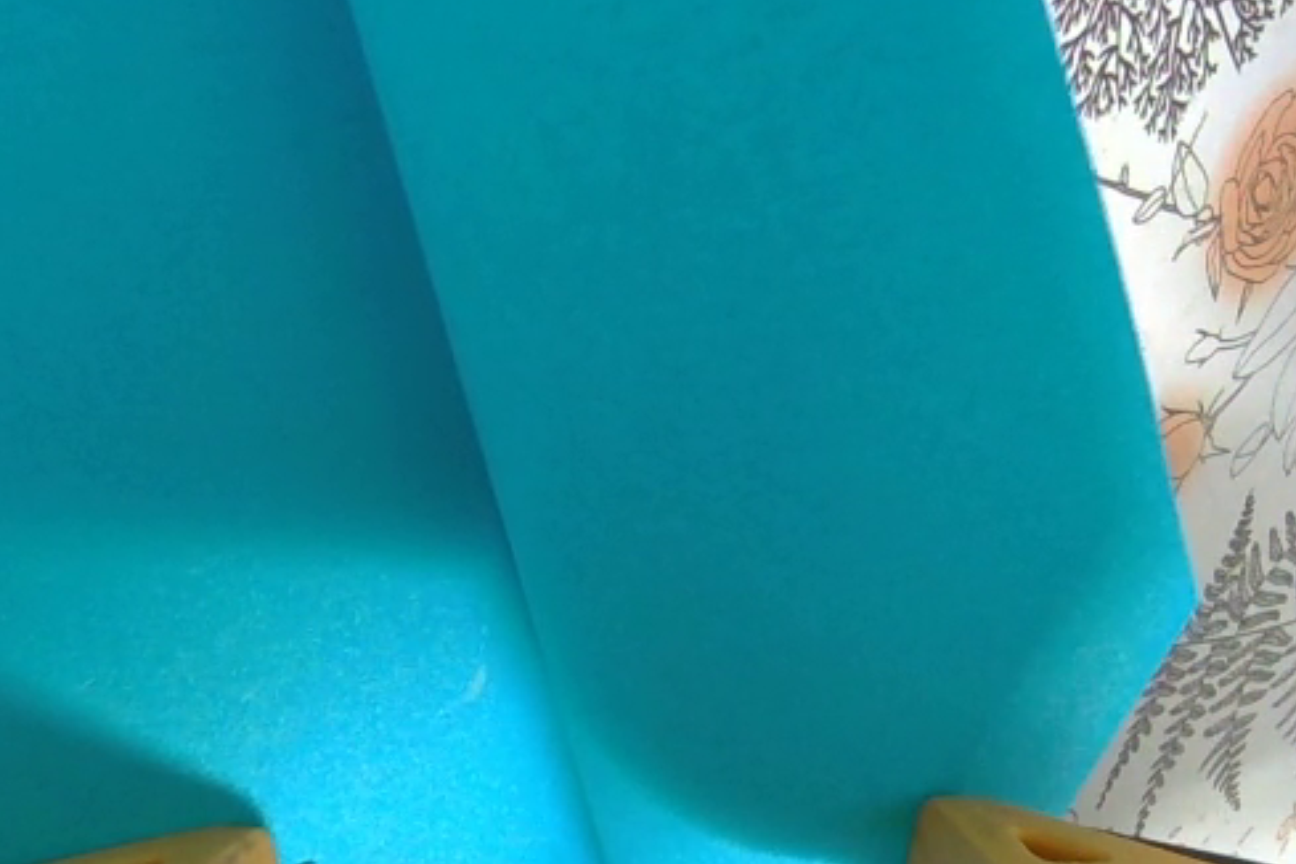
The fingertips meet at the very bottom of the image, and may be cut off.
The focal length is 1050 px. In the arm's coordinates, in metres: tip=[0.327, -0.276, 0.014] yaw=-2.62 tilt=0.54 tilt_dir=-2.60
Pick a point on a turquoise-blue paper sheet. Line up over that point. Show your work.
Turquoise-blue paper sheet: pixel (441, 359)
Spot straight below the gripper: (529, 797)
Offset right in the picture: about -0.004 m
Offset up in the picture: about 0.045 m
Picture right, in the arm's axes = (cos(yaw), sin(yaw)) = (cos(-2.62), sin(-2.62)) = (-0.867, -0.498)
Picture up, in the arm's axes = (-sin(yaw), cos(yaw)) = (0.498, -0.867)
Move = offset right * picture right + offset up * picture up = -0.004 * (-0.867, -0.498) + 0.045 * (0.498, -0.867) = (0.026, -0.037) m
Goal = tip + move = (0.327, -0.276) + (0.026, -0.037) = (0.353, -0.313) m
Distance to move = sqrt(0.026^2 + (-0.037)^2) = 0.045 m
Already lined up (within 0.02 m)? 0.045 >= 0.02, so no
